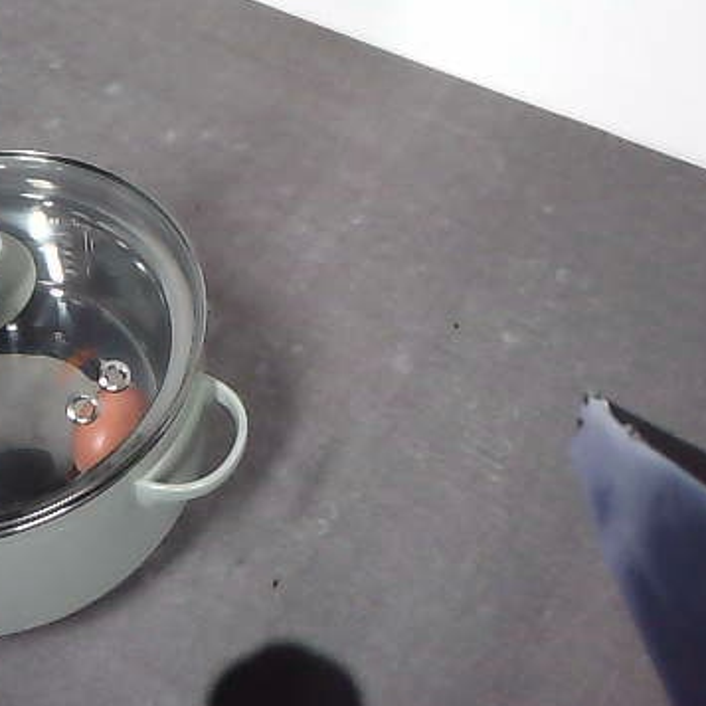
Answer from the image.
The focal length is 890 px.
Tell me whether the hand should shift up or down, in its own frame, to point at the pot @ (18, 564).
down

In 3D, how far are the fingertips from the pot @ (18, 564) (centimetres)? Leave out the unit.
32.9

